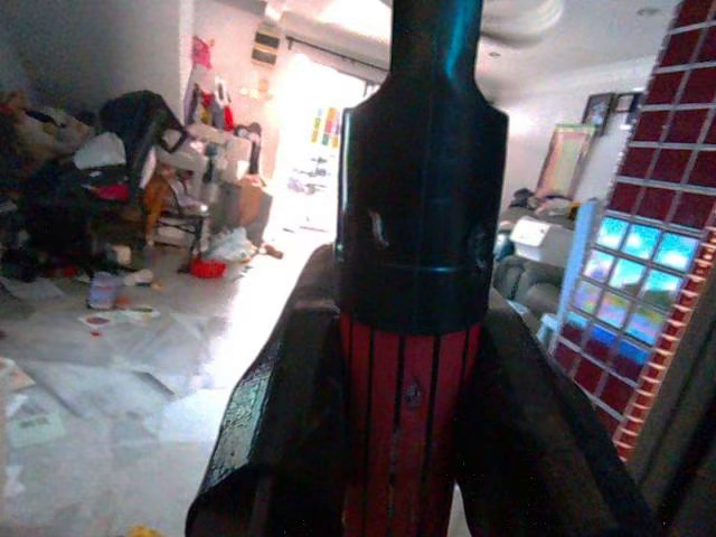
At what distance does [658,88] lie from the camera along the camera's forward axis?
642 millimetres

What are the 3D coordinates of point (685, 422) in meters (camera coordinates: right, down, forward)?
(0.427, 0.202, 0.604)

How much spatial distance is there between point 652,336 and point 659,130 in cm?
28.5

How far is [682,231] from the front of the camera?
1.910ft

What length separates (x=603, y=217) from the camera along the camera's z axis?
0.703 metres

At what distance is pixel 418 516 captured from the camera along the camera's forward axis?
73 millimetres

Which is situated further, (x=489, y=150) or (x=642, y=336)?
(x=642, y=336)

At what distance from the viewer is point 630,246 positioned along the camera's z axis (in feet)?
2.123

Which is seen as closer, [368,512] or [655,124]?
[368,512]

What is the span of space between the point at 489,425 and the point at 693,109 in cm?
71.0

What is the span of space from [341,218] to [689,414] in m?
0.713

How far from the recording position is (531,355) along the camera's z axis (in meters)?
0.068

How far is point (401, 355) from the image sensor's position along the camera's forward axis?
2.48 inches

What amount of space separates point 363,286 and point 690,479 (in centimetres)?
77.6

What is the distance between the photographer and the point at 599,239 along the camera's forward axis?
70.1cm

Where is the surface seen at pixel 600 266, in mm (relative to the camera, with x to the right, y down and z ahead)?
(360, -4, 689)

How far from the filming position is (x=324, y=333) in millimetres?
70

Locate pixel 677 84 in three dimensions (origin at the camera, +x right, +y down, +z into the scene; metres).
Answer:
(0.428, -0.251, 0.618)

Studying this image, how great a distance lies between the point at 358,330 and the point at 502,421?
0.90 inches

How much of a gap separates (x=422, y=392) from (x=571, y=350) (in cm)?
73.2

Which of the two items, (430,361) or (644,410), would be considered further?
(644,410)
